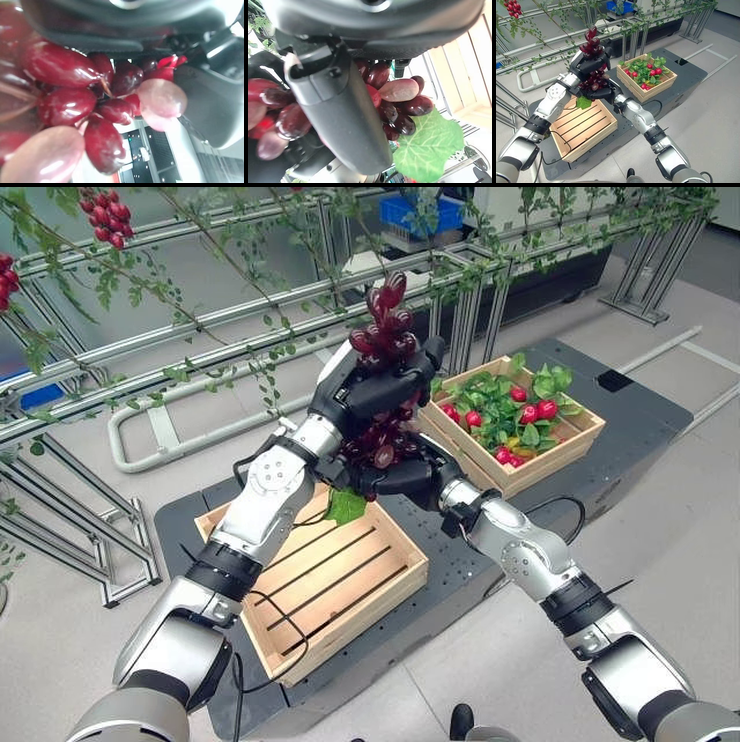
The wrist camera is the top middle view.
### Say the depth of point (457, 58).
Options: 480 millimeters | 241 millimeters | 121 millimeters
480 millimeters

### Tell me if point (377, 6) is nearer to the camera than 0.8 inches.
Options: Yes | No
No

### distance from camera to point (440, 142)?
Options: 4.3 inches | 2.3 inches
4.3 inches

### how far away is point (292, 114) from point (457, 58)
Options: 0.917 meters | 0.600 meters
0.600 meters

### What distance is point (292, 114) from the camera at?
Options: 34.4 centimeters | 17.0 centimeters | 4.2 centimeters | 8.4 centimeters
8.4 centimeters

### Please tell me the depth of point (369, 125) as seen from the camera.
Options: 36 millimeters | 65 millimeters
65 millimeters

